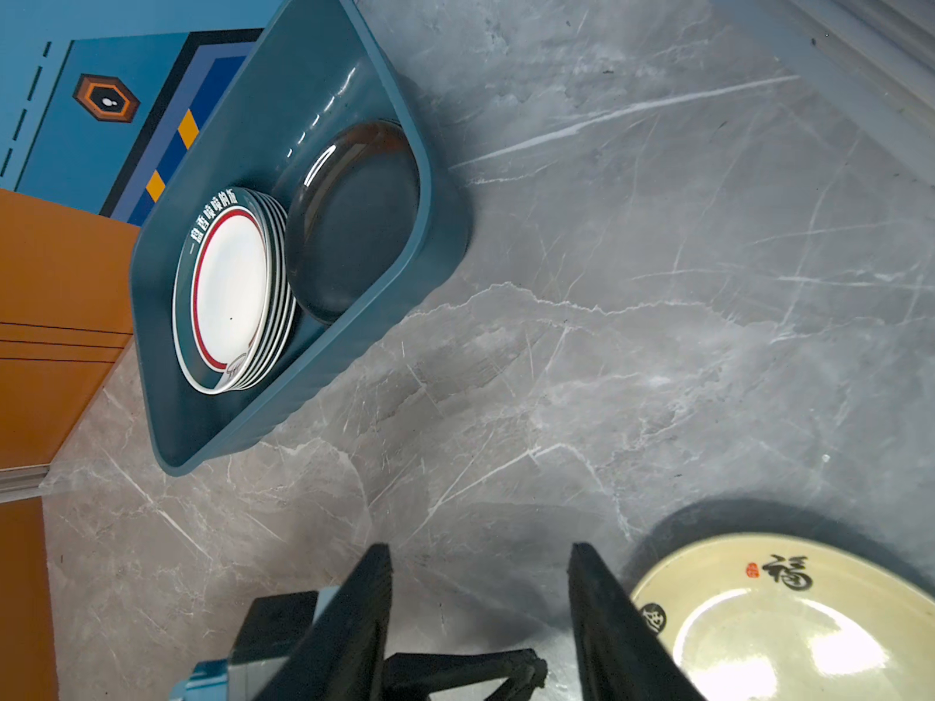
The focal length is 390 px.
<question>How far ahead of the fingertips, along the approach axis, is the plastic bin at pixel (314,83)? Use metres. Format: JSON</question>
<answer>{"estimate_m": 0.344}</answer>
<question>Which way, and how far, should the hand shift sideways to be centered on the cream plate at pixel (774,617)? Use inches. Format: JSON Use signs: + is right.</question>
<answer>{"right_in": 5.4}</answer>
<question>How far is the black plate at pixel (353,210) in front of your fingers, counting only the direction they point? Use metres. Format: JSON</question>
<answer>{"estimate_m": 0.267}</answer>
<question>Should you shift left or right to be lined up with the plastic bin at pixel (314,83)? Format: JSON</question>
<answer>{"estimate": "left"}</answer>
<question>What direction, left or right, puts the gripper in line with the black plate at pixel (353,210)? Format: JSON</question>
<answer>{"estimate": "left"}</answer>
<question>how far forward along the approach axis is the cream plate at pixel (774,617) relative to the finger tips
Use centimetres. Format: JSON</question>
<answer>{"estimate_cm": 4.5}</answer>
